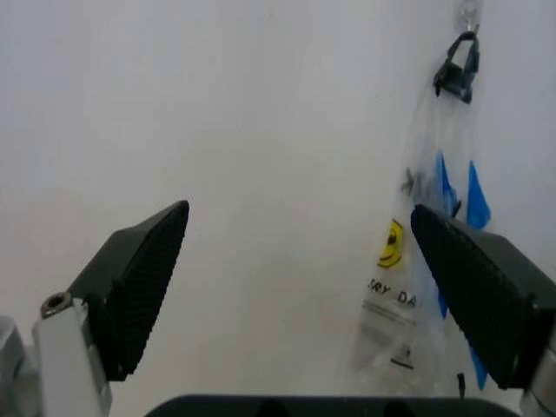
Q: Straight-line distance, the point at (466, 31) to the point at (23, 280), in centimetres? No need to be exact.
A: 75 cm
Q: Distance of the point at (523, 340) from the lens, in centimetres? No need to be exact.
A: 7 cm
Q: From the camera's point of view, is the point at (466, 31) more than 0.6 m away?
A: no
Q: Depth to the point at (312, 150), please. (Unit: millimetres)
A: 434 mm
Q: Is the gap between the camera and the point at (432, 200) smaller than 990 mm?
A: yes
